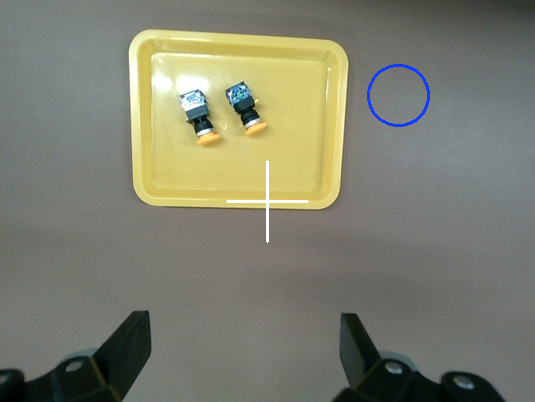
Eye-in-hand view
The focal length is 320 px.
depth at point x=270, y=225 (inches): 22.2
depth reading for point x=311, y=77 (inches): 20.8
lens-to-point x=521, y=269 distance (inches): 24.0
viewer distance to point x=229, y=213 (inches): 21.9
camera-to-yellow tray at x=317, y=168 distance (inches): 21.9
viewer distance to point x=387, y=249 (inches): 23.1
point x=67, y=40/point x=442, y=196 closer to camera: point x=67, y=40
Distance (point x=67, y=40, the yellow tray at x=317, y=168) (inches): 17.5
